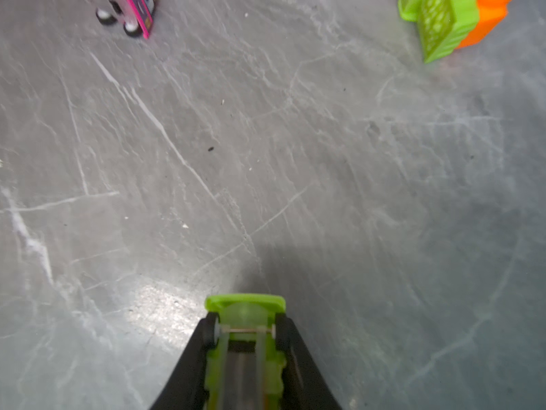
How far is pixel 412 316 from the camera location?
11.8 cm

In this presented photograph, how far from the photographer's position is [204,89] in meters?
0.130

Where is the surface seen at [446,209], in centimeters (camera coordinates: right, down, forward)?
(8.3, 0.2, 12.2)

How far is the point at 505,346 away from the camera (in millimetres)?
117

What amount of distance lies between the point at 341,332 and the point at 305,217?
0.179 feet

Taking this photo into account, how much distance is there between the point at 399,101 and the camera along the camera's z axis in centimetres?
12.7

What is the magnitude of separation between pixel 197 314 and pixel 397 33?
177 millimetres

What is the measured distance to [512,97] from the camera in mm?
127

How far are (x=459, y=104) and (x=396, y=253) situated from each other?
0.077 metres

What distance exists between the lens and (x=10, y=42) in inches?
5.39

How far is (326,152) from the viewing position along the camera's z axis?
0.413ft

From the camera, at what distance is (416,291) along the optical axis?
0.119 m

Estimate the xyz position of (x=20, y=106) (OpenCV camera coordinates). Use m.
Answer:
(-0.169, -0.062, 0.132)

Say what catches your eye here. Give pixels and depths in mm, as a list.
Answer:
- green car (245, 306): 86 mm

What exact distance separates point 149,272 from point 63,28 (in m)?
0.165
